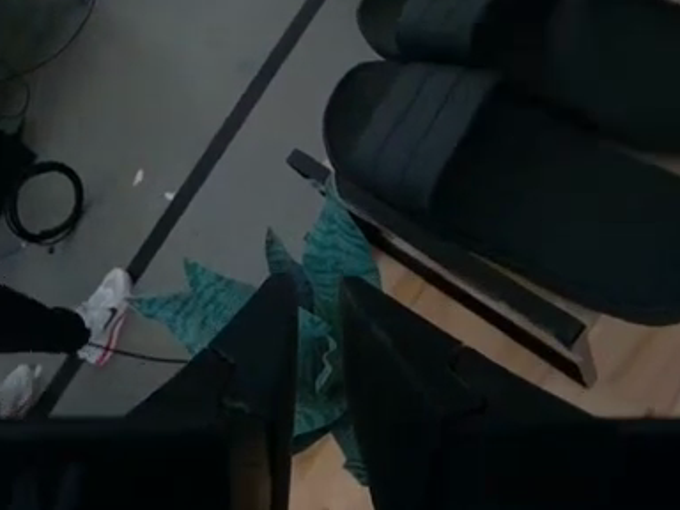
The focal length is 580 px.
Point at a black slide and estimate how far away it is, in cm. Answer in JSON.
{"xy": [618, 234], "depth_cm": 27.6}
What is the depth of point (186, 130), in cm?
196.1
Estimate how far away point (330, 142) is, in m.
0.39
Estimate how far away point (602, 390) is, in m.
0.40
